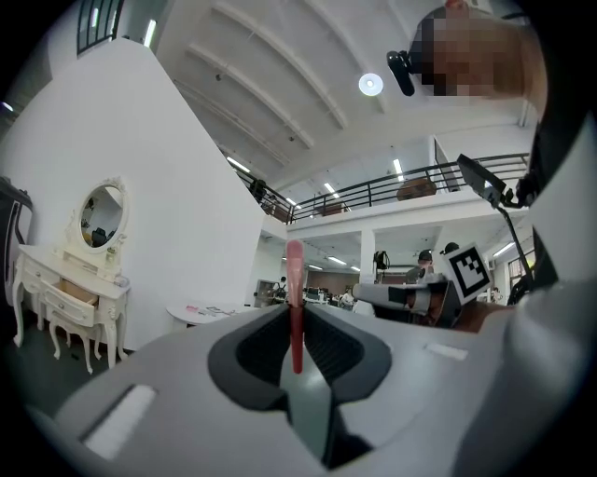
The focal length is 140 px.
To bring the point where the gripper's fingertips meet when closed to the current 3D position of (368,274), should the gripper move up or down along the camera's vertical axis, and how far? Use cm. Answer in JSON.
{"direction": "down", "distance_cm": 60.1}

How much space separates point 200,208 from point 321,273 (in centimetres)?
705.6

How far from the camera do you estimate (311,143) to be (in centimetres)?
481.0

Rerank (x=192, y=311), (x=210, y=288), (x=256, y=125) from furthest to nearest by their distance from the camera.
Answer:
(x=256, y=125) > (x=210, y=288) > (x=192, y=311)

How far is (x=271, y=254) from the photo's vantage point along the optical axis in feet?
17.41

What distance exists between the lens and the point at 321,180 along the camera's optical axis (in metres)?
6.62

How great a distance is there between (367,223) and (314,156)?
353.1 centimetres

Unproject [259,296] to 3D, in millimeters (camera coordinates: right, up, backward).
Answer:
(-1320, -2048, -4635)

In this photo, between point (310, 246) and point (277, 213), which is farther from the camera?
point (310, 246)

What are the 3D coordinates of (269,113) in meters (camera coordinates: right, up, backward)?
(-0.971, 4.282, -3.830)

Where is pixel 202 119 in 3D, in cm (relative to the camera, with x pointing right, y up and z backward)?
(-364.5, 458.5, -384.8)

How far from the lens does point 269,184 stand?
6.30m

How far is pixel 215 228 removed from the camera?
1.42m

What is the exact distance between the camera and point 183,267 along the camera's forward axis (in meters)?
1.13

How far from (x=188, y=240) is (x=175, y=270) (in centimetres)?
31.8

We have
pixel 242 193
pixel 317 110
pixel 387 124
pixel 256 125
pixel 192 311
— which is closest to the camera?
pixel 192 311

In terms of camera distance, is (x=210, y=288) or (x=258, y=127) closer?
(x=210, y=288)

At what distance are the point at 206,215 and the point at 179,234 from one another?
34.4cm

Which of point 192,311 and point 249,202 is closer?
point 192,311

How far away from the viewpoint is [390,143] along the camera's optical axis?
3.09 m

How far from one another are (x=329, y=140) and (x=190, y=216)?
524.5 centimetres

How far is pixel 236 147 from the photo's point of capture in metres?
5.21

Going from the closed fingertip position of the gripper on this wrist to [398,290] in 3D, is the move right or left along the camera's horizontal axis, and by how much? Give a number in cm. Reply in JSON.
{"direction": "right", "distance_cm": 12.2}

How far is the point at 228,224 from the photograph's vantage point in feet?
5.05

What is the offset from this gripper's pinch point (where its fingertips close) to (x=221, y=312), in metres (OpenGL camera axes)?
(-0.679, -0.604, -0.965)

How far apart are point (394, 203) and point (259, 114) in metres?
5.05

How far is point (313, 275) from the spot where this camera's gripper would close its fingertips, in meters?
8.02
